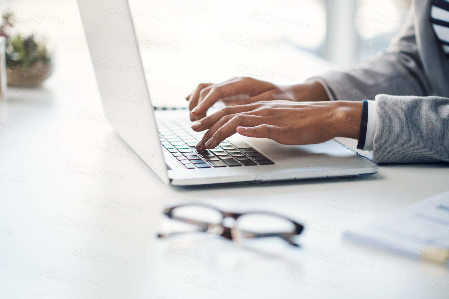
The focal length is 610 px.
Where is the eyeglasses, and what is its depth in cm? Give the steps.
Position in the image: (240, 226)
Edges: (164, 213), (302, 230)
Span in pixels = √((302 - 164)² + (230 - 213)²) = 139 px
True span ≈ 13.5 cm
Depth = focal length · true span / span in pixels = 610 · 13.5 / 139 = 59.2 cm
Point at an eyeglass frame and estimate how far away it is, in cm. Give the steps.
Position in the image: (235, 215)
Edges: (164, 213), (302, 231)
Span in pixels = √((302 - 164)² + (231 - 213)²) = 139 px
True span ≈ 13.2 cm
Depth = focal length · true span / span in pixels = 610 · 13.2 / 139 = 57.9 cm
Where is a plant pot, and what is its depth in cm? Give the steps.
Position in the image: (28, 74)
Edges: (6, 76), (51, 71)
Span in pixels = √((51 - 6)² + (76 - 71)²) = 45 px
True span ≈ 8.1 cm
Depth = focal length · true span / span in pixels = 610 · 8.1 / 45 = 109.8 cm
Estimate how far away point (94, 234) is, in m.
0.582
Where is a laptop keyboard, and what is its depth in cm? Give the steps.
Position in the image: (205, 158)
Edges: (159, 135), (273, 163)
Span in pixels = √((273 - 159)² + (163 - 135)²) = 117 px
True span ≈ 14.2 cm
Depth = focal length · true span / span in pixels = 610 · 14.2 / 117 = 74.0 cm
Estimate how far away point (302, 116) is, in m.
0.755
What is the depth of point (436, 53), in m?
0.963
